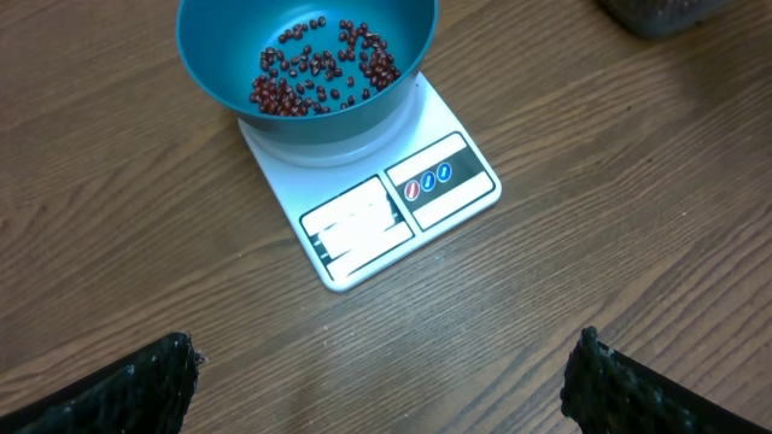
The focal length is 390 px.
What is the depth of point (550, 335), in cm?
27.4
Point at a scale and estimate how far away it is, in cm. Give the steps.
Location: (376, 191)
Edge pixels: (284, 210), (454, 116)
Size in the image = √((454 − 284)² + (210 − 116)²) = 194 px
Real size ≈ 15.1 cm
Distance from the camera = focal length × real size / size in the image = 390 × 15.1 / 194 = 30.4 cm
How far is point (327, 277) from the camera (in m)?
0.276
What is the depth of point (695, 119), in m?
0.329
